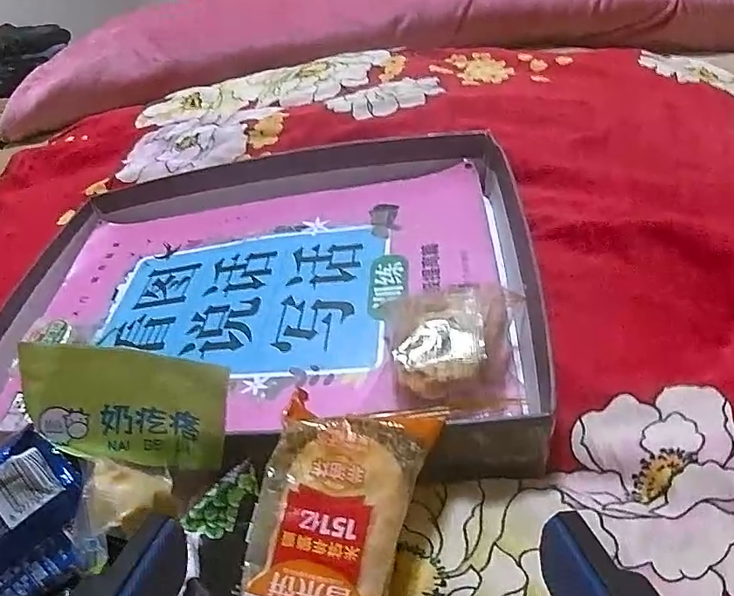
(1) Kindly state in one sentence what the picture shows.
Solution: The picture shows packaged snacks in and around a shallow box on floral bedding, with gripper tips in the foreground.
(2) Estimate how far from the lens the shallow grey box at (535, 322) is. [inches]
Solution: 8.1
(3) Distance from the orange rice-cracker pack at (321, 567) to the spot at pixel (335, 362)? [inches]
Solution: 4.4
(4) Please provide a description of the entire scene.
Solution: A shallow dark box lies on red bedding with a floral pattern, and a pink and blue printed cover with Chinese characters is inside it. Several packaged snacks are in the box or gathered in front of it, including a bag with a green label and an orange and red packet. The dark tips of a gripper are visible along the bottom edge.
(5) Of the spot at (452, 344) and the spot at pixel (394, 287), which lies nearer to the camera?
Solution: spot at (452, 344)
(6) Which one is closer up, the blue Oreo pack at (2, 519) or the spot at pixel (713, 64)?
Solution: blue Oreo pack at (2, 519)
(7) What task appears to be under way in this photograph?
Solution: Packaged snacks appear to be being sorted or moved into or out of a shallow box.
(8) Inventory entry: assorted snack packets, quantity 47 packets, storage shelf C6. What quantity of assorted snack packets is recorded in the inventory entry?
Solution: 47 packets
